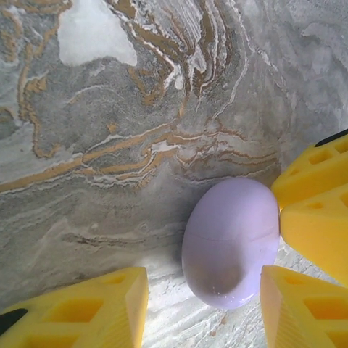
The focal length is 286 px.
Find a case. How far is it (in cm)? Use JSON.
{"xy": [230, 243], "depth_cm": 9.4}
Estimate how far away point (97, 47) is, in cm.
7.4
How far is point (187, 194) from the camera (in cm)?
10.5
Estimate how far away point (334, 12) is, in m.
0.162
